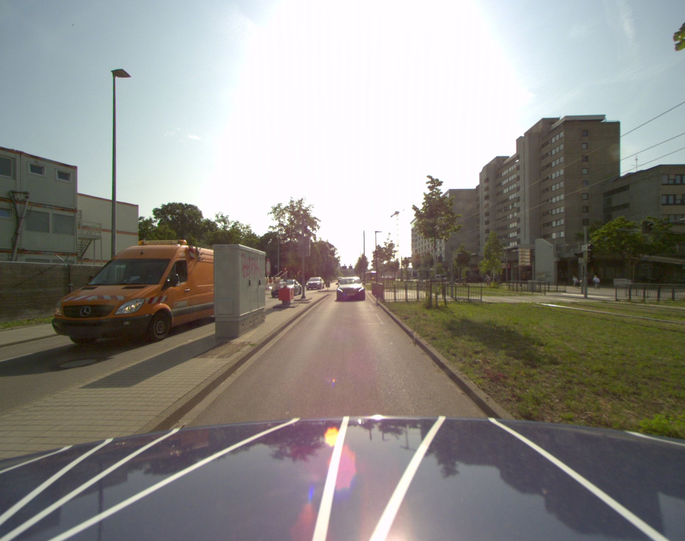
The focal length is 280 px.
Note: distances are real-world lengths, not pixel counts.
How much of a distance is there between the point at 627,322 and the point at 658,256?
167 ft

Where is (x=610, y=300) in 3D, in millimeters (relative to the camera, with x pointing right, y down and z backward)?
(16322, 1807, -17040)

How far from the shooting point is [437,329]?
740cm

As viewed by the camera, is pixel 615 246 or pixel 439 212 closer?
pixel 439 212

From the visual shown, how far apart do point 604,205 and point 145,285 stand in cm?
8243

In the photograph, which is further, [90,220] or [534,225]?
[534,225]

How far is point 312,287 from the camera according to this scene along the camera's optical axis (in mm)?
36304

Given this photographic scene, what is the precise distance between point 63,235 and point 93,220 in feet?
28.5

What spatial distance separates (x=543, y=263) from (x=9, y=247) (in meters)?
64.0

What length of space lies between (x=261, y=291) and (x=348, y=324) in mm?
2955

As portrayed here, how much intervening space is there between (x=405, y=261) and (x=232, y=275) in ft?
243

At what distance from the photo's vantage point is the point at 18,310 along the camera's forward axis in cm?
1007

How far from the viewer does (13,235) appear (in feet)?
52.9

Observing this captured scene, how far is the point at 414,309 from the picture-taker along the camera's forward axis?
37.9 feet

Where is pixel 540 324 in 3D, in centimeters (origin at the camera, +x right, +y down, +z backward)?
(609, 168, -860)

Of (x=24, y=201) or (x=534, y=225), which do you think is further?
(x=534, y=225)

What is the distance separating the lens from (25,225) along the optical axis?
54.2ft

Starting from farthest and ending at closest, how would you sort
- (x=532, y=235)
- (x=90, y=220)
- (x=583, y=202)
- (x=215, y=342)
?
(x=532, y=235) → (x=583, y=202) → (x=90, y=220) → (x=215, y=342)

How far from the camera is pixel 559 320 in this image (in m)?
9.58

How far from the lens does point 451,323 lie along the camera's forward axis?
8436 mm

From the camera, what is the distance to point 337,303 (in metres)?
16.5

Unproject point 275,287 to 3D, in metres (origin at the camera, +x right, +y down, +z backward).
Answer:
(-2.69, 0.70, -11.41)

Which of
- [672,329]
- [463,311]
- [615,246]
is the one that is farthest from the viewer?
[615,246]
